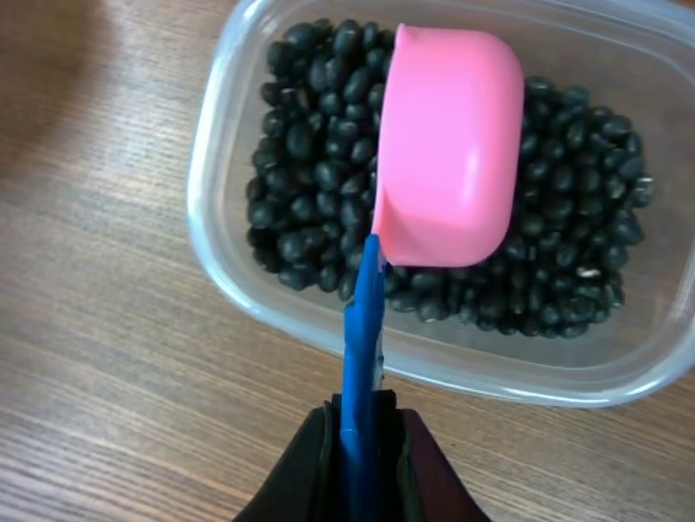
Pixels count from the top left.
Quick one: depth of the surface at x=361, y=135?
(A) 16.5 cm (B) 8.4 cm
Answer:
(A) 16.5 cm
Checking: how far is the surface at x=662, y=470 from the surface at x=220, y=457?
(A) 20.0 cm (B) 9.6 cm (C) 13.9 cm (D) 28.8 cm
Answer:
(A) 20.0 cm
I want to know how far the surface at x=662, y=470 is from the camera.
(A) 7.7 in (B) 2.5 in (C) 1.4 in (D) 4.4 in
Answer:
(A) 7.7 in
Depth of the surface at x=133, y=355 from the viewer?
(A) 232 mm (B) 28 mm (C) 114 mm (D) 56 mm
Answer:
(A) 232 mm
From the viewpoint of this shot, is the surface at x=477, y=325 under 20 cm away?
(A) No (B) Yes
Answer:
(B) Yes
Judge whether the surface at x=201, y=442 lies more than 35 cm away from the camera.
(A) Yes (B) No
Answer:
(B) No
